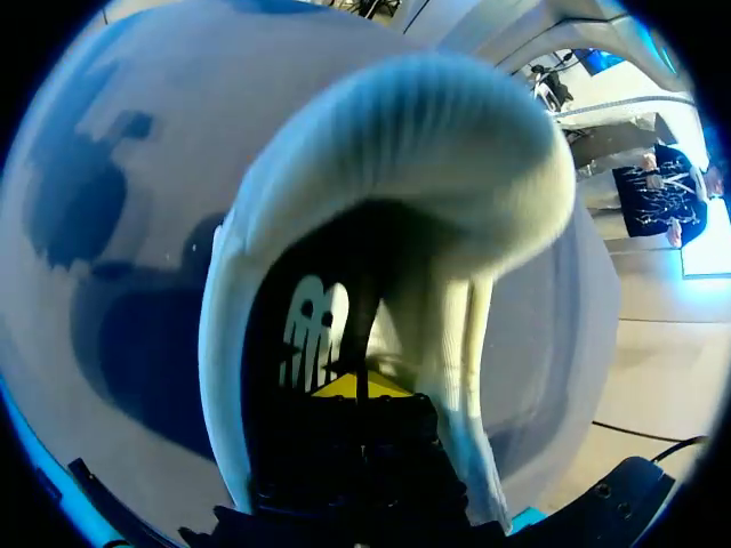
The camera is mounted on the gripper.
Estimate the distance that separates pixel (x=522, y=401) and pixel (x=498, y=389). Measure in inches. 2.4in
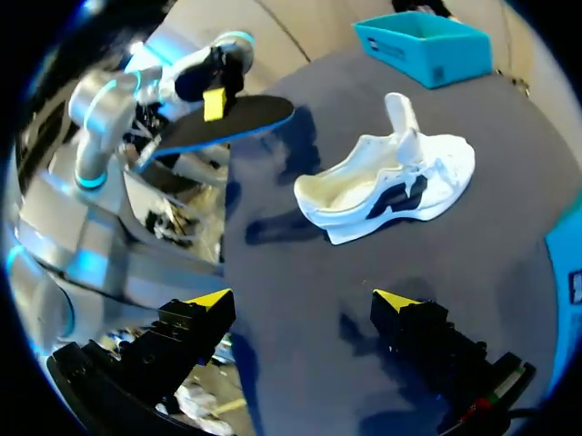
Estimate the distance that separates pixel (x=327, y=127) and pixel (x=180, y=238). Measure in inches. 93.3in
